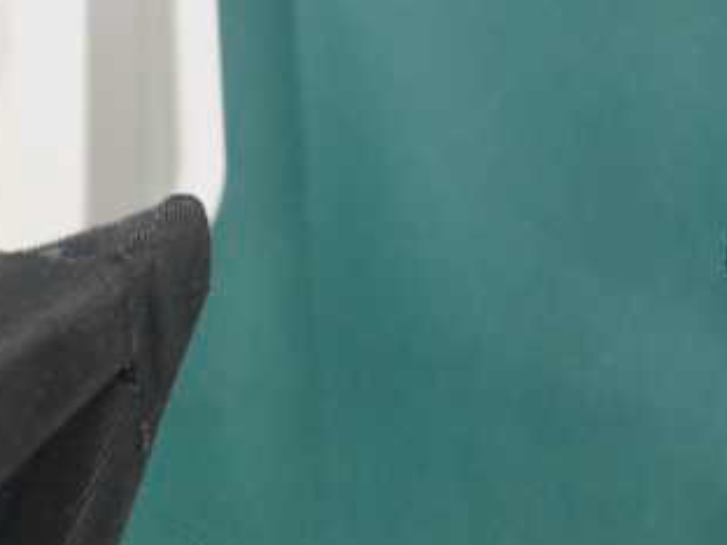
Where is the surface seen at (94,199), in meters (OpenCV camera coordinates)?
(-0.065, -0.018, 0.362)

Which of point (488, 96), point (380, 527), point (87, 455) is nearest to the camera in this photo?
point (87, 455)

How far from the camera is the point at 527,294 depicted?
0.338m

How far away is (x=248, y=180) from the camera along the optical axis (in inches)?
14.10

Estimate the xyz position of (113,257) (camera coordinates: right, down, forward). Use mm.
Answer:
(-23, -1, 138)

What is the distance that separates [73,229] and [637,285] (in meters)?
0.134

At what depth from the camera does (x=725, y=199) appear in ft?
1.114

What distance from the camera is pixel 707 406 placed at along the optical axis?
1.059ft

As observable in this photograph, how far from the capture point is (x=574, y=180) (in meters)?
0.347

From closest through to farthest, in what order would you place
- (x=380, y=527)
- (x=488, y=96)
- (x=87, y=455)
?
(x=87, y=455) < (x=380, y=527) < (x=488, y=96)

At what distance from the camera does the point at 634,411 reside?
1.066 feet

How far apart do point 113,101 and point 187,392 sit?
79 millimetres

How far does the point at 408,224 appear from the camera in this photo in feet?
1.142

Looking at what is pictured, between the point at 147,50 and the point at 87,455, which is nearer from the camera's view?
the point at 87,455

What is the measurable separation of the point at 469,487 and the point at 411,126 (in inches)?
3.51

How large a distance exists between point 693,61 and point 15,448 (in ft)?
0.882

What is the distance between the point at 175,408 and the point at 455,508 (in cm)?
6.7

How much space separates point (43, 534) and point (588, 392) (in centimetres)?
20.8

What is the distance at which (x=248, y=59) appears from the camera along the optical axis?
14.58 inches

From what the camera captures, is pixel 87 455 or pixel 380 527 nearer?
pixel 87 455

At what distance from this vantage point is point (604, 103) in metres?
0.353

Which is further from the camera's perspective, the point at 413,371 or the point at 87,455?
the point at 413,371

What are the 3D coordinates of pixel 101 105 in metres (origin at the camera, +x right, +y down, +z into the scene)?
(-0.065, -0.041, 0.371)
